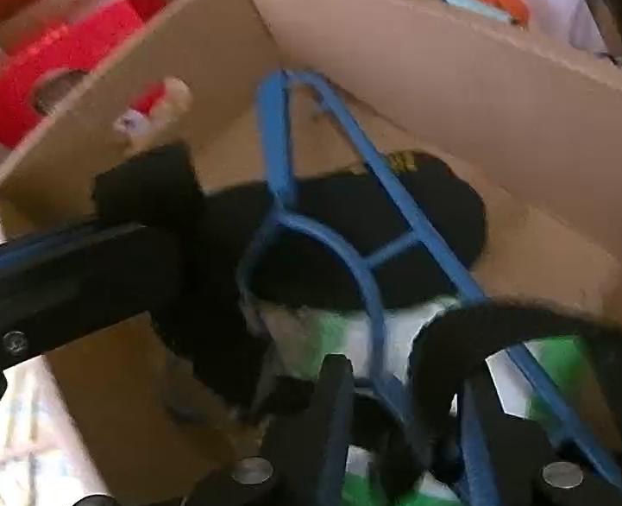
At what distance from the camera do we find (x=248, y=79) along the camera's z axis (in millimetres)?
387

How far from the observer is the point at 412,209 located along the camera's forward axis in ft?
0.891

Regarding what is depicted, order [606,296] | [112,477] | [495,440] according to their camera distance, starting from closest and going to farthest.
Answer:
1. [495,440]
2. [112,477]
3. [606,296]

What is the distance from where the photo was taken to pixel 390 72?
0.925ft

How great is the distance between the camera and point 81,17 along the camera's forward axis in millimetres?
542

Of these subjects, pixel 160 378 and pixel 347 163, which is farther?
pixel 347 163

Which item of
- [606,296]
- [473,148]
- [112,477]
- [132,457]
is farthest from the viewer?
[473,148]

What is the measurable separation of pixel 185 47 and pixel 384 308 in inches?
8.89

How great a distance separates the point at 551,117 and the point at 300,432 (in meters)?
0.171

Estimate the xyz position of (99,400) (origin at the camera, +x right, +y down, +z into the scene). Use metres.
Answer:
(-0.094, 0.064, 0.214)

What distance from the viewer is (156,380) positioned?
0.294 meters

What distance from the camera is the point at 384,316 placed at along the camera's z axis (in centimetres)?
24.5

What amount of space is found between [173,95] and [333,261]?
18.0cm

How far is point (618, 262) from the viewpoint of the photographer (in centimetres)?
23.0

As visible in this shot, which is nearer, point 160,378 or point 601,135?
point 601,135

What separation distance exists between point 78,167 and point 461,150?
0.251 metres

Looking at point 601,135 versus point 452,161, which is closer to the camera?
point 601,135

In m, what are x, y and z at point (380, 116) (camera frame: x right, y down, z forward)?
(0.044, -0.090, 0.341)

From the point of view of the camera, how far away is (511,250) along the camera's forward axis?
259 mm

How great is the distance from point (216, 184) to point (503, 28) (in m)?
0.235

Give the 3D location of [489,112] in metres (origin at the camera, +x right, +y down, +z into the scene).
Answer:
(0.083, -0.067, 0.235)

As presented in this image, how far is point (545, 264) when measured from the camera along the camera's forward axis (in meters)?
0.248

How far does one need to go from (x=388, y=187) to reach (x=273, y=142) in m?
0.080
